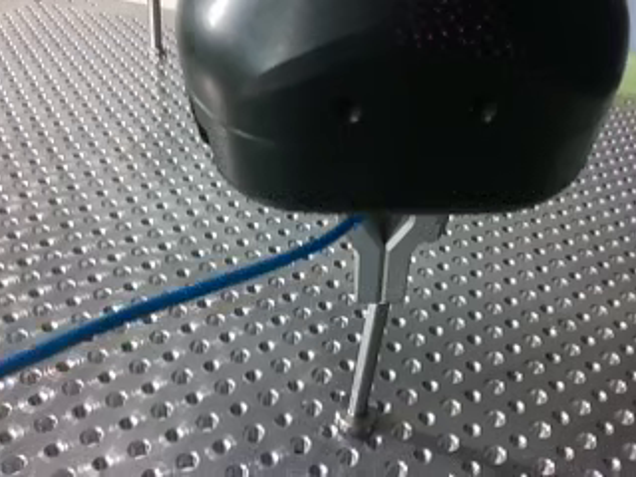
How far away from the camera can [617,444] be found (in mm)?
261

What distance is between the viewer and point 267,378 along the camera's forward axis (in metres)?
0.274

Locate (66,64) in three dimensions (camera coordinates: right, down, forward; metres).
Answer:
(-0.231, -0.160, 0.571)

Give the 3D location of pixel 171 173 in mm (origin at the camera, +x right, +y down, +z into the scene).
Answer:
(-101, -45, 423)

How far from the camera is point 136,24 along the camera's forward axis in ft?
2.275

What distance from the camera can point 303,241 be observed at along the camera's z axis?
36.9 centimetres

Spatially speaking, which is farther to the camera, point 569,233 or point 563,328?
point 569,233

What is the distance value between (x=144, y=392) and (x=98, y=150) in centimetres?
23.8

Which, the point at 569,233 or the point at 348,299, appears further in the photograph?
the point at 569,233

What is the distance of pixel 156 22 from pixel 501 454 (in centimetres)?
52.5

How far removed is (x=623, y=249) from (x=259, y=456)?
28.9cm

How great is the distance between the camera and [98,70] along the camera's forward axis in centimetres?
57.0

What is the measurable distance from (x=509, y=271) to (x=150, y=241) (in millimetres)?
215

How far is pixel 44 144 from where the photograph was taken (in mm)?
442

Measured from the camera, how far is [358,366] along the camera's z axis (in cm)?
23.9

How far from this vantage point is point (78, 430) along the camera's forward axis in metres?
0.242

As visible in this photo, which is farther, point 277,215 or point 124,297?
point 277,215
